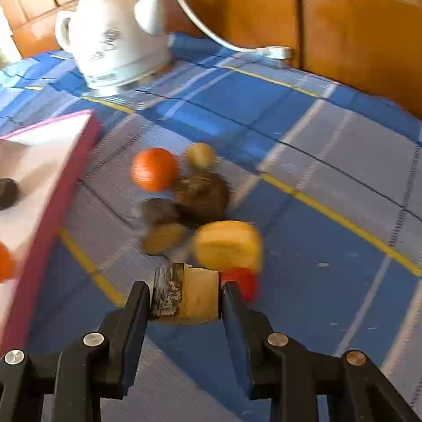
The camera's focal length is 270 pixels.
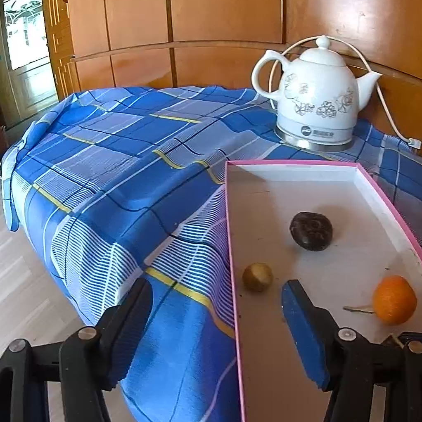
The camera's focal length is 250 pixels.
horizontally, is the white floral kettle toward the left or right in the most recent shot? right
